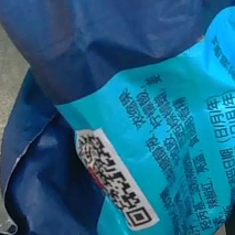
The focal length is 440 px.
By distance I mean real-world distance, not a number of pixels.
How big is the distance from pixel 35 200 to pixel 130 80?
44 millimetres

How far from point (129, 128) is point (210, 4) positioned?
0.03 metres

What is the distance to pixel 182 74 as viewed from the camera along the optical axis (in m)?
0.09

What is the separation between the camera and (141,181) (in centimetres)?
9.9

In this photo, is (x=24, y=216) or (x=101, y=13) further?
(x=24, y=216)

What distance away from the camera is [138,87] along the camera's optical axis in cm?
9.2

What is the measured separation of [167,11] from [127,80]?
16mm

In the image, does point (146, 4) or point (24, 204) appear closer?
point (146, 4)

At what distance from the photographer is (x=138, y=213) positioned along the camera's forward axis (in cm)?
10.4

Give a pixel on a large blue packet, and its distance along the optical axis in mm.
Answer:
(198,42), 90 mm

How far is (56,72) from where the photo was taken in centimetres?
9.0

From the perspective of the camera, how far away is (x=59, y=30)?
0.09 metres

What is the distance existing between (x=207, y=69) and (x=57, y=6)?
3.4 cm

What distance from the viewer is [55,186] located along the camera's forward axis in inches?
4.49

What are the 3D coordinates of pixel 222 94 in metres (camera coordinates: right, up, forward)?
(0.024, 0.005, 0.098)

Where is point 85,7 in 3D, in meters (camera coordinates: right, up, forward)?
(-0.006, 0.022, 0.087)

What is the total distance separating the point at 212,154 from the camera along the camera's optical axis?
0.11 metres

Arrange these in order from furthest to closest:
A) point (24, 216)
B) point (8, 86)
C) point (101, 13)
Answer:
1. point (8, 86)
2. point (24, 216)
3. point (101, 13)
